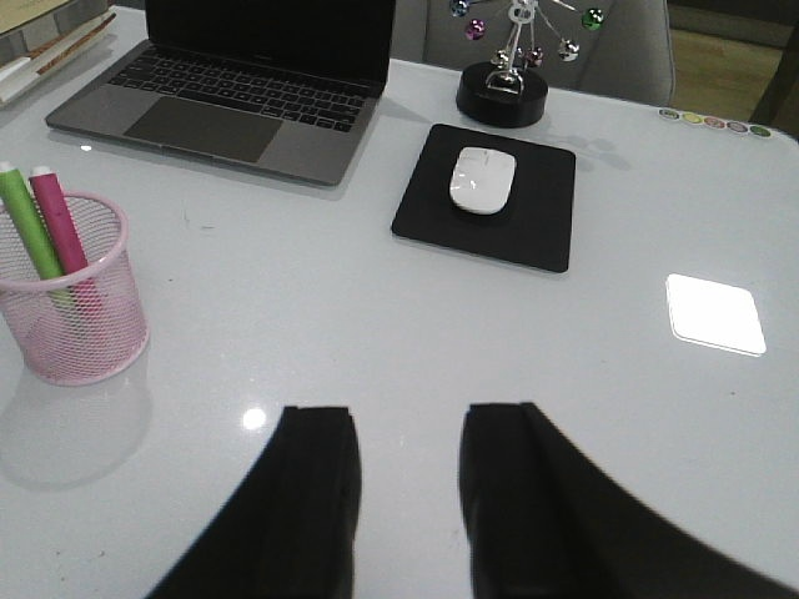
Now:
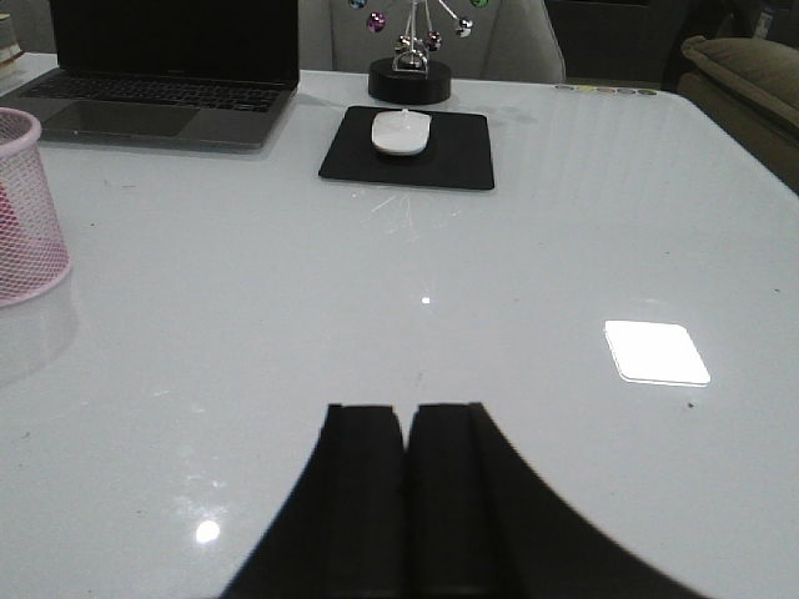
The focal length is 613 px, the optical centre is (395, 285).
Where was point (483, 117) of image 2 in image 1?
[572, 156]
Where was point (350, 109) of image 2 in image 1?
[434, 128]
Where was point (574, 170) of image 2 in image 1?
[657, 250]
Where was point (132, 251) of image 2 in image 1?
[205, 321]
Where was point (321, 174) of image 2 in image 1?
[394, 228]
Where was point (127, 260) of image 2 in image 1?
[200, 333]
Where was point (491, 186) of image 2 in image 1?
[565, 265]
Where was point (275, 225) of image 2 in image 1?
[341, 299]
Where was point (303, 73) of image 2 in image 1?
[393, 64]
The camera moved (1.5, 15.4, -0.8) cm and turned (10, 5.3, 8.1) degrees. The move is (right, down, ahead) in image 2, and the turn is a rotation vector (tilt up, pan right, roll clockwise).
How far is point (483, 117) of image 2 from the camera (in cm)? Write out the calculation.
Match in image 1: (572, 156)
Lens distortion: small
With the camera's turn undone = (572, 156) rotated by (-10, -5.3, -8.1) degrees = (497, 248)
Shift in y = 248 - 117 = 131 px
Pixels from centre = 248 - 285 = -37 px
Depth = (focal length * move down - pixels from centre * move ahead) / shift = (613 * 15.4 - (-37) * (-0.8)) / 131 = (9440.2 - 29.6) / 131 = 9410.6 / 131 = 71.8 cm
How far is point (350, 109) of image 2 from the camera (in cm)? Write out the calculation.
Match in image 1: (434, 128)
Lens distortion: small
With the camera's turn undone = (434, 128) rotated by (-10, -5.3, -8.1) degrees = (363, 238)
Shift in y = 238 - 109 = 129 px
Pixels from centre = 238 - 285 = -47 px
Depth = (focal length * move down - pixels from centre * move ahead) / shift = (613 * 15.4 - (-47) * (-0.8)) / 129 = (9440.2 - 37.6) / 129 = 9402.6 / 129 = 72.9 cm
